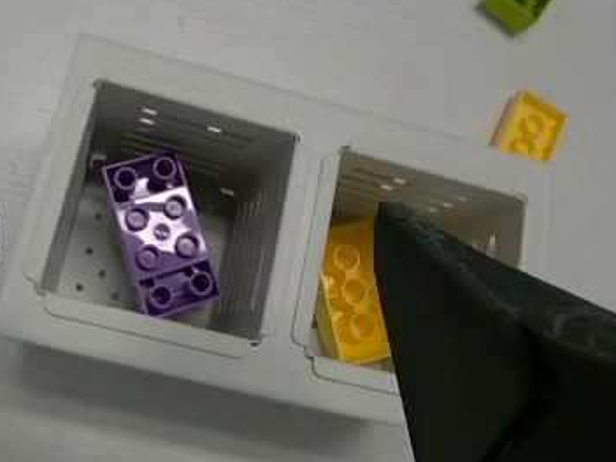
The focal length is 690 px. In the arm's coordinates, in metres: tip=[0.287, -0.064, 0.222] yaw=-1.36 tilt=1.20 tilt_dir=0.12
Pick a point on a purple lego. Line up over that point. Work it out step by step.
Purple lego: at (151, 201)
Where the gripper would land: (111, 292)
Gap right in the image ≈ 0.010 m
Gap up in the image ≈ 0.031 m
Image right, in the arm's axes = (cos(yaw), sin(yaw)) = (cos(-1.36), sin(-1.36)) = (0.209, -0.978)
Image up, in the arm's axes = (-sin(yaw), cos(yaw)) = (0.978, 0.209)
Move = gap right × image right + gap up × image up = 0.010 × (0.209, -0.978) + 0.031 × (0.978, 0.209) = (0.032, -0.003) m
Target = tip + move = (0.287, -0.064) + (0.032, -0.003) = (0.319, -0.067) m
Length of the move = √(0.032² + (-0.003)²) = 0.032 m
Lined up already (within 0.02 m)? 0.032 ≥ 0.02, so no
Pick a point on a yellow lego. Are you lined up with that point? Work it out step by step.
Yellow lego: at (532, 123)
Where the gripper would land: (111, 292)
Gap right in the image ≈ 0.246 m
Gap up in the image ≈ 0.104 m
Image right, in the arm's axes = (cos(yaw), sin(yaw)) = (cos(-1.36), sin(-1.36)) = (0.209, -0.978)
Image up, in the arm's axes = (-sin(yaw), cos(yaw)) = (0.978, 0.209)
Move = gap right × image right + gap up × image up = 0.246 × (0.209, -0.978) + 0.104 × (0.978, 0.209) = (0.153, -0.219) m
Target = tip + move = (0.287, -0.064) + (0.153, -0.219) = (0.440, -0.283) m
Length of the move = √(0.153² + (-0.219)²) = 0.267 m
Lined up (within 0.02 m)? 0.267 ≥ 0.02, so no
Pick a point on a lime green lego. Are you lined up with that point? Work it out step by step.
Lime green lego: at (518, 0)
Where the gripper would land: (111, 292)
Gap right in the image ≈ 0.237 m
Gap up in the image ≈ 0.177 m
Image right, in the arm's axes = (cos(yaw), sin(yaw)) = (cos(-1.36), sin(-1.36)) = (0.209, -0.978)
Image up, in the arm's axes = (-sin(yaw), cos(yaw)) = (0.978, 0.209)
Move = gap right × image right + gap up × image up = 0.237 × (0.209, -0.978) + 0.177 × (0.978, 0.209) = (0.223, -0.195) m
Target = tip + move = (0.287, -0.064) + (0.223, -0.195) = (0.510, -0.259) m
Length of the move = √(0.223² + (-0.195)²) = 0.296 m
Lined up (within 0.02 m)? 0.296 ≥ 0.02, so no
